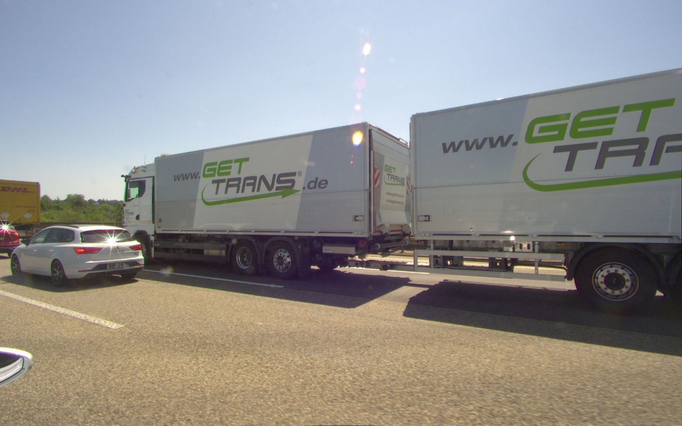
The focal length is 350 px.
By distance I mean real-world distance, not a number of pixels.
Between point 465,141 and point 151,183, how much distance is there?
10.6m

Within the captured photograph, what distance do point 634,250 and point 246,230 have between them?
846cm

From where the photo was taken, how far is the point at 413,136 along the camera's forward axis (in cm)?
689

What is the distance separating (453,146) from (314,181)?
3370 millimetres

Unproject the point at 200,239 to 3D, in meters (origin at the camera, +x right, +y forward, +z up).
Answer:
(-4.87, 12.02, -0.65)

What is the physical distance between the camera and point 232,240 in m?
11.1

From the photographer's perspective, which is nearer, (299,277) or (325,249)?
(325,249)

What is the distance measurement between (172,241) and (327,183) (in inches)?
251

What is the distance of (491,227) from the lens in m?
6.70

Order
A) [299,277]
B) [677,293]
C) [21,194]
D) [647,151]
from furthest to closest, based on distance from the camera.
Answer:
[21,194] > [299,277] > [677,293] > [647,151]

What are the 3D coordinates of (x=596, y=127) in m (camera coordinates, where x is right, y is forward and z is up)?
(4.19, 5.73, 1.45)

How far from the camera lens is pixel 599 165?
5.60 m

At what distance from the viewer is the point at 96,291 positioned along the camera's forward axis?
24.6 ft

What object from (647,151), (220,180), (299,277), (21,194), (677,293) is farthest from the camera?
(21,194)

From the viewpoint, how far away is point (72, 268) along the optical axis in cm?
799

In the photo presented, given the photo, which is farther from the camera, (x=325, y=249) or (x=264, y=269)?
(x=264, y=269)

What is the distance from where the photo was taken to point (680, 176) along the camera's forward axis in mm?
5109

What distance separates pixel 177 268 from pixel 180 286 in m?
3.41

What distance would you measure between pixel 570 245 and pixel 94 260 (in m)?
9.97

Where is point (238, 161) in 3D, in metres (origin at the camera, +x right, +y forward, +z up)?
(-2.95, 9.95, 1.59)

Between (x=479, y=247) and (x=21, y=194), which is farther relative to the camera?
(x=21, y=194)

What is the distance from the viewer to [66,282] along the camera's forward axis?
8.21 m

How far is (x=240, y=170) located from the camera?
32.5ft
